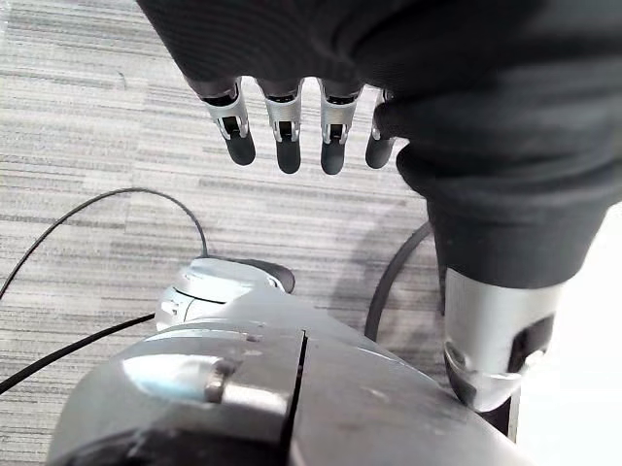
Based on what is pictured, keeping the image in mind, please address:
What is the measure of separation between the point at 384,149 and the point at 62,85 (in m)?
0.691

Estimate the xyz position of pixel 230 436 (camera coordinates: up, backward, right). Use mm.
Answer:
(-46, -69, -21)

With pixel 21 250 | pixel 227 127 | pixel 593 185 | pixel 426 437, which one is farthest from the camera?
pixel 21 250

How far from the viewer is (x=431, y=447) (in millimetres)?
69

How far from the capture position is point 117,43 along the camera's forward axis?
577mm

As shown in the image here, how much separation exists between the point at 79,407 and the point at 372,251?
531 millimetres

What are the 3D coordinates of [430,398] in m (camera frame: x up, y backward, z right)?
(-0.048, -0.090, 0.034)

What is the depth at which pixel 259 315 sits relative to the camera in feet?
0.617

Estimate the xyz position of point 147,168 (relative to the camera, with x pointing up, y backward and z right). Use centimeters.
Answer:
(13.8, -55.3, -32.3)

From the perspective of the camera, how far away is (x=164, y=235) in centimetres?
54.0

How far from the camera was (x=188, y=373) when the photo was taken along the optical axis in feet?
0.268

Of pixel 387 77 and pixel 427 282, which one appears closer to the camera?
pixel 387 77

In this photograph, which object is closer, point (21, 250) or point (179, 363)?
point (179, 363)

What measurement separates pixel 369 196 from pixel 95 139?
1.745ft

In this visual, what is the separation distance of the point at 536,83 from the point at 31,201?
733mm

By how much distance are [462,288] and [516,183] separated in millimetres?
29

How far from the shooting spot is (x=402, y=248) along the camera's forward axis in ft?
1.930

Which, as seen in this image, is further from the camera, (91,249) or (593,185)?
(91,249)

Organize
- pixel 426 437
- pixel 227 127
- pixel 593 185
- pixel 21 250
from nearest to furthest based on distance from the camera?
pixel 593 185 < pixel 426 437 < pixel 227 127 < pixel 21 250

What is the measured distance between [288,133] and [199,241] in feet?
1.396

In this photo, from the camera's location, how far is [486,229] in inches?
2.38

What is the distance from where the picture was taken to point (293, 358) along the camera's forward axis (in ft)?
0.326

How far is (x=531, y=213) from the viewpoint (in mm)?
55
